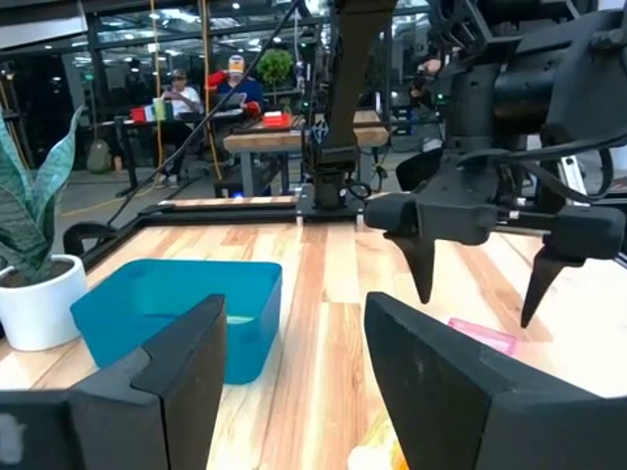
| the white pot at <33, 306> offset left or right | left by 248 mm |
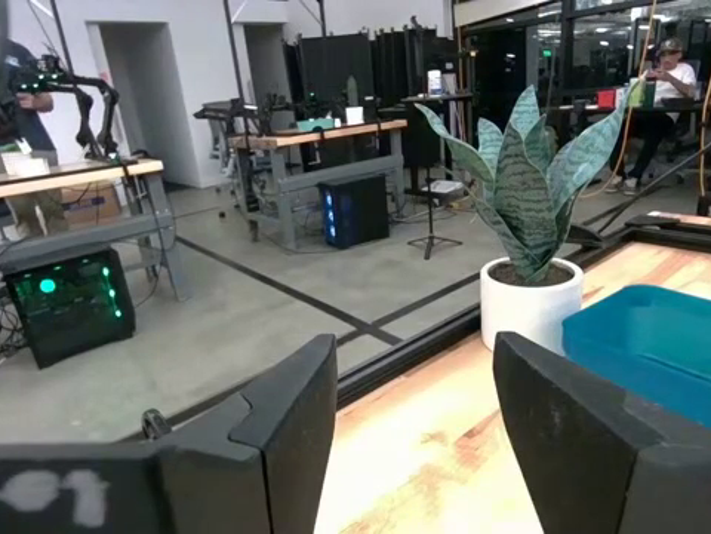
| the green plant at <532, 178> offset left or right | right by 111 mm |
